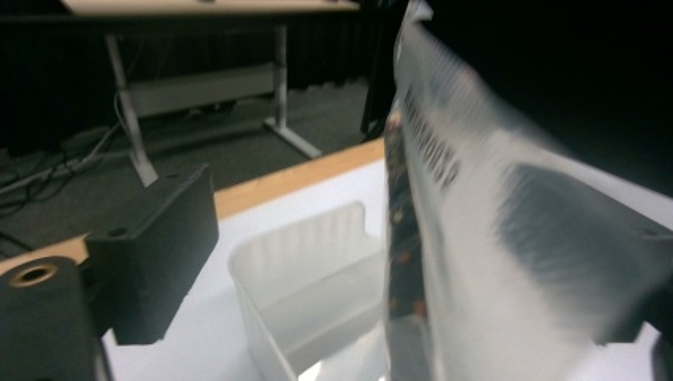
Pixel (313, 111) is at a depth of 234.9 cm.
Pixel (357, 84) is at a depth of 292.7 cm.
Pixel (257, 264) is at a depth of 25.9 cm.
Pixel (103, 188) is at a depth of 148.2 cm.
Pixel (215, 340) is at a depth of 28.0 cm.
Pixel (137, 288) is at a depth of 6.8 cm.
